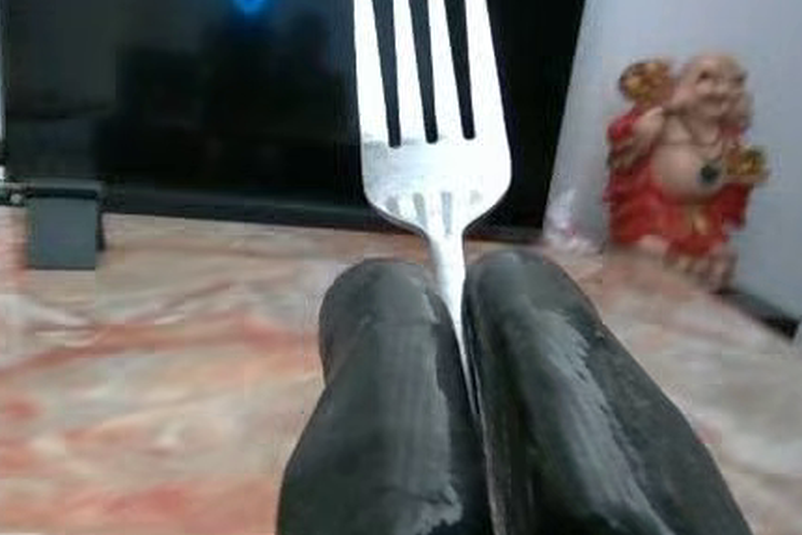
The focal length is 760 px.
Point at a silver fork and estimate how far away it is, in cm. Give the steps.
Pixel: (428, 185)
Opposite edges: (362, 150), (506, 136)
Apparent size = sqrt((506 - 362)^2 + (150 - 136)^2) = 145 px
Actual size: about 2.3 cm
Distance = focal length * actual size / apparent size = 760 * 2.3 / 145 = 12.1 cm
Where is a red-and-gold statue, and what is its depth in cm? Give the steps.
Pixel: (685, 174)
Opposite edges: (611, 168), (768, 173)
Apparent size = sqrt((768 - 611)^2 + (173 - 168)^2) = 157 px
Actual size: about 30.3 cm
Distance = focal length * actual size / apparent size = 760 * 30.3 / 157 = 146.7 cm
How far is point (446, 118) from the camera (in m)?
0.120
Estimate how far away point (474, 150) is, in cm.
11.9
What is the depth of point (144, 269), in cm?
73.8
